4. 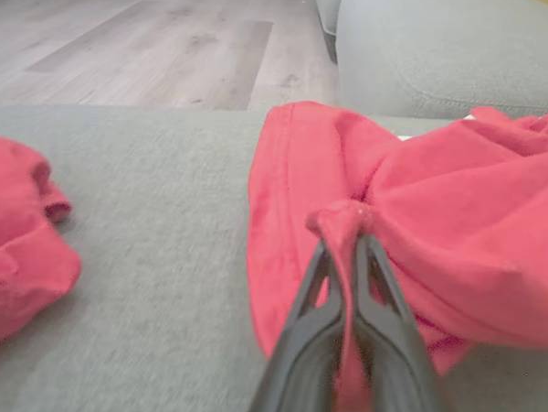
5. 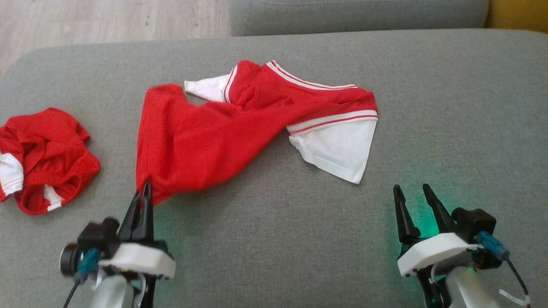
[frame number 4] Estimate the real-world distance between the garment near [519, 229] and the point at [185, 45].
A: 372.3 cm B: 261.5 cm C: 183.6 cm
C
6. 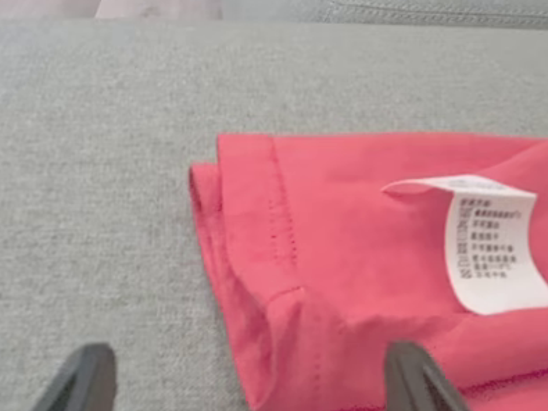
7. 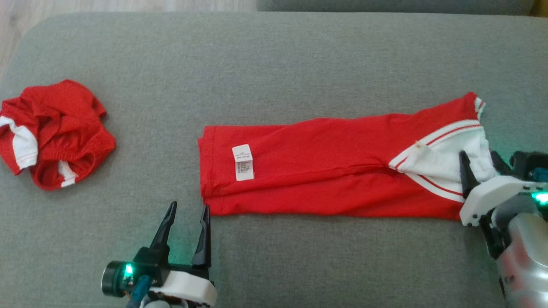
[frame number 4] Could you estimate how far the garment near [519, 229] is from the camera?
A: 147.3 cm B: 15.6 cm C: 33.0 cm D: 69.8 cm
B
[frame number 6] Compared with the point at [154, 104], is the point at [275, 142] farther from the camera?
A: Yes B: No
B
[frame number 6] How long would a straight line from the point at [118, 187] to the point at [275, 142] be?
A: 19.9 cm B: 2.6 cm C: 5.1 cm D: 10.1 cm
C
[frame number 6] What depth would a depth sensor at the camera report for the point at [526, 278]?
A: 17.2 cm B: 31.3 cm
A
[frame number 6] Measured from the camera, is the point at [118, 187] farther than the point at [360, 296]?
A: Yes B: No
A
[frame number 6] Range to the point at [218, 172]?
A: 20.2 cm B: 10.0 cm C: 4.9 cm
A
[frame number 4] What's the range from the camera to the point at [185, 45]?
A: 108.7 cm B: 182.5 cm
B
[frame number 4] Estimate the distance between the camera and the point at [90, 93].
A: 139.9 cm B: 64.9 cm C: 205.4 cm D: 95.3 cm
A
